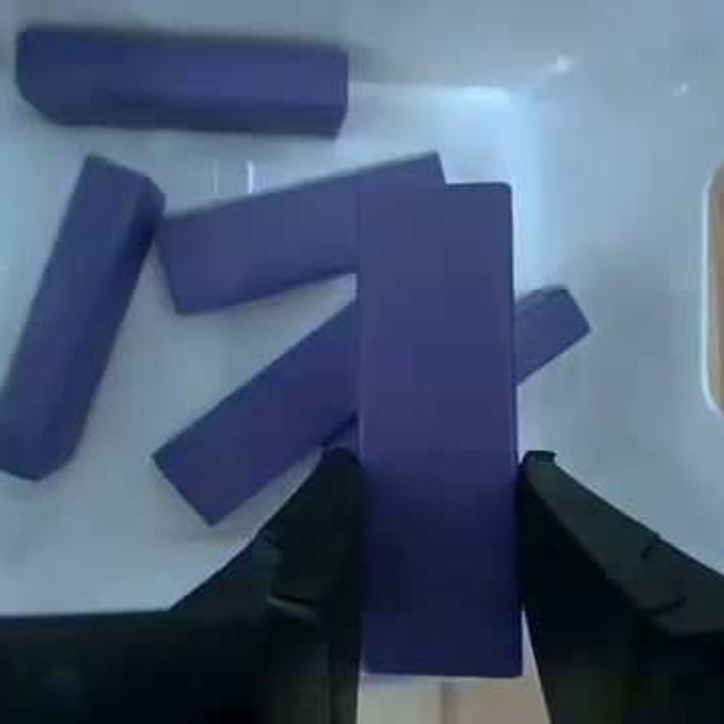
To centre the white plastic bin at [584, 99] in the frame, would a right or left pan of the camera help? -> right
Once the photo is flipped left to right, which side of the frame holds the block at [119, 202], left or right? -> right
Would cropping away the left half of this picture keep the block at [119, 202] in view? -> no
